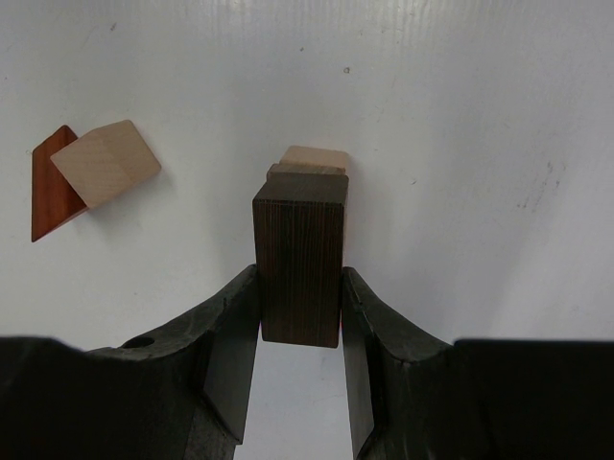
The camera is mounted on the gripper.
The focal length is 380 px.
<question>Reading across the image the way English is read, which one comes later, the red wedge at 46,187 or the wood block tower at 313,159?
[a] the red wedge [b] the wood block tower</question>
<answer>b</answer>
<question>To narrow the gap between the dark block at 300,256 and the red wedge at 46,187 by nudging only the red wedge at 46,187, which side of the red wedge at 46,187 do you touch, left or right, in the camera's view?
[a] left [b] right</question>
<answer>a</answer>
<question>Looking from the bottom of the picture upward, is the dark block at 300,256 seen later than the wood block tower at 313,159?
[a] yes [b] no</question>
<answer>b</answer>
